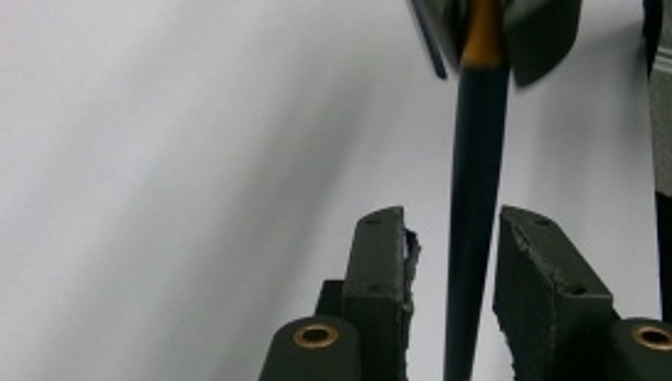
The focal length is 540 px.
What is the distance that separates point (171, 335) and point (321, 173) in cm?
9.2

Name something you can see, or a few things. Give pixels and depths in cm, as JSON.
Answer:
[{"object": "thin dark stick", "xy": [471, 256], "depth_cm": 10.1}, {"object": "white bench", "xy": [131, 170], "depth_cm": 24.4}]

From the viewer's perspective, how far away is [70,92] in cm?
27.1

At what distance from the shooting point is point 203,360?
0.645 ft

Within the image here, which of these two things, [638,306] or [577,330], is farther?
[638,306]

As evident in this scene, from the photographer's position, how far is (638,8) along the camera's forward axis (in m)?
0.321

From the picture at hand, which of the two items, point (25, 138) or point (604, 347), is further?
point (25, 138)

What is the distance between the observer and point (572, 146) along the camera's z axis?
0.255m

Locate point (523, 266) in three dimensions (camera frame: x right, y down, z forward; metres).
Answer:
(0.032, 0.013, 0.088)

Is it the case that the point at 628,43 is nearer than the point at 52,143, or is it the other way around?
the point at 52,143

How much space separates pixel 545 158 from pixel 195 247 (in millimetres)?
164

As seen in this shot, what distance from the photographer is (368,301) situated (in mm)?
75

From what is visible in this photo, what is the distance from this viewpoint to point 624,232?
0.741ft

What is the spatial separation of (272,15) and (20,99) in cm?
12.8

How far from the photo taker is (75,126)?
259 millimetres

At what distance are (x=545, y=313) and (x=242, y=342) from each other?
0.144m

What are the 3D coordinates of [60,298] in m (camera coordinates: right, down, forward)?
(-0.101, 0.041, 0.211)

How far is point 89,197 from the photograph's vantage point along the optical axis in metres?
0.237
